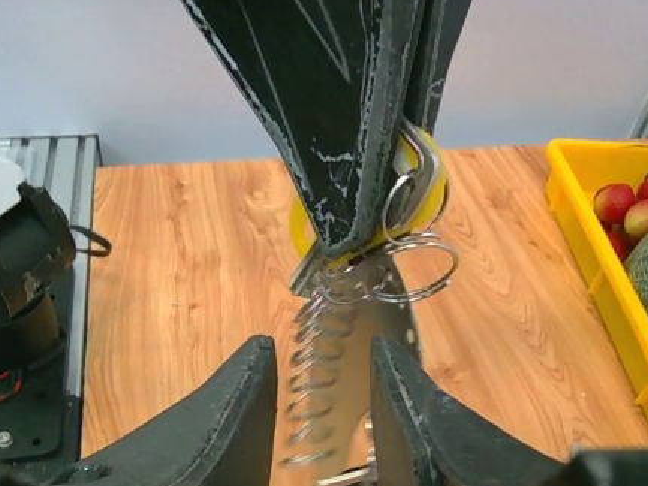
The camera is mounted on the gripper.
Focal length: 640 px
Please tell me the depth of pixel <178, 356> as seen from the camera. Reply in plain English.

Depth: 51.9 cm.

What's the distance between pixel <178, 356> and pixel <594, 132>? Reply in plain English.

Around 65.2 cm, point to point.

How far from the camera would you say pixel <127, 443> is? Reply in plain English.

Approximately 8.6 cm.

